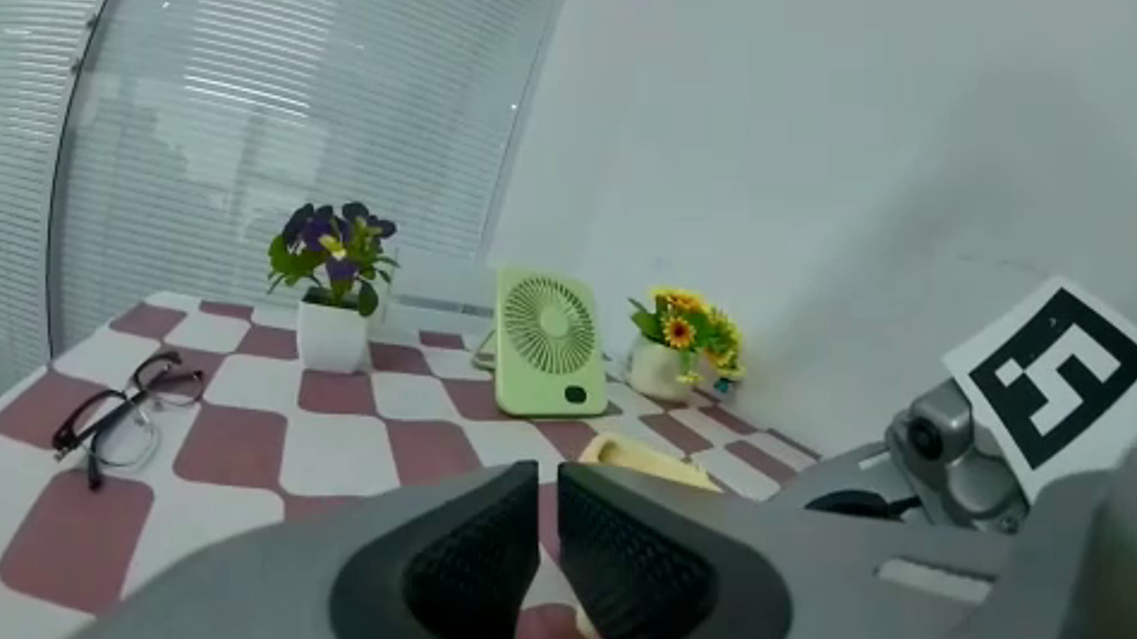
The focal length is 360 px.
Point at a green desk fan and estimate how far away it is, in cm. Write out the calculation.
Location: (551, 341)
Edges: (542, 274), (542, 415)
Size in pixels = 415 - 274 = 141 px
Real size ≈ 15.4 cm
Distance = focal length · real size / size in pixels = 360 · 15.4 / 141 = 39.3 cm
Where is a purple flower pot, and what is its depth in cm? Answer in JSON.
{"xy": [333, 288], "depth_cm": 28.1}
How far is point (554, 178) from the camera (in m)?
0.920
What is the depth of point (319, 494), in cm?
16.6
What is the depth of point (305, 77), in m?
0.617
